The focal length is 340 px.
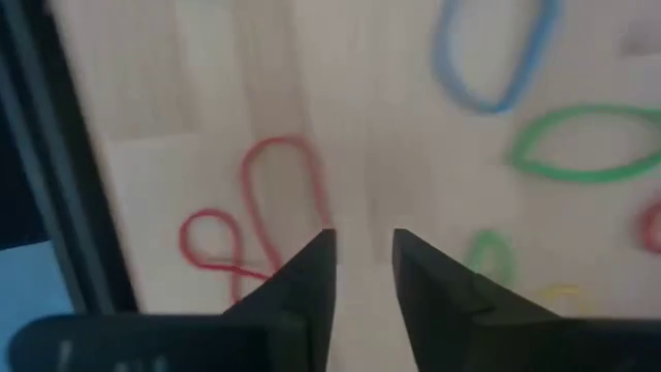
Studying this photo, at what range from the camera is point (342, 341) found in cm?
16.9

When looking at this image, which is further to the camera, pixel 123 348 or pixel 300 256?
pixel 300 256

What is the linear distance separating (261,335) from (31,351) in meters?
0.025

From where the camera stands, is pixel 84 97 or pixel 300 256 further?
pixel 84 97

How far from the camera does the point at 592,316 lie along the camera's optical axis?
17.2 cm

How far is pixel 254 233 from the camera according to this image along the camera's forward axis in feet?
0.501

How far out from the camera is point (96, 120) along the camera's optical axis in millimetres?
138

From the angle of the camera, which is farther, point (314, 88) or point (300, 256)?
point (314, 88)

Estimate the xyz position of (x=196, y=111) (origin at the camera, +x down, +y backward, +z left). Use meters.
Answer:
(-0.032, -0.139, 0.055)

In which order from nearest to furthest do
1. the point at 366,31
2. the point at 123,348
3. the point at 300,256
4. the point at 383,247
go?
the point at 123,348 < the point at 300,256 < the point at 366,31 < the point at 383,247

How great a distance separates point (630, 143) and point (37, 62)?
255 millimetres

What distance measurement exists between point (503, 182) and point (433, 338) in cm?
10.5

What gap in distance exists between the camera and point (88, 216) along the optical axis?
14.3 centimetres

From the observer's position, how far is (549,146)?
0.151m

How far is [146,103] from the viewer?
137 millimetres

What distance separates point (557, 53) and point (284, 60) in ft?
0.380

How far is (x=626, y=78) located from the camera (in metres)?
0.146

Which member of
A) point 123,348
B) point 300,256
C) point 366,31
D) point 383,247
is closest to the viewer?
point 123,348

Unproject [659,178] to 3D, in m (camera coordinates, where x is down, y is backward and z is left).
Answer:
(-0.004, -0.158, -0.156)

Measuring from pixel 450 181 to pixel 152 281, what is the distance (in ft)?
0.479

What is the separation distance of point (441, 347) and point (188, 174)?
12.0cm

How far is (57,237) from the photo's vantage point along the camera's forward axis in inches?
5.59

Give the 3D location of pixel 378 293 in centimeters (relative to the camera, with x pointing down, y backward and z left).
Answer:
(5.2, -16.4, -2.4)
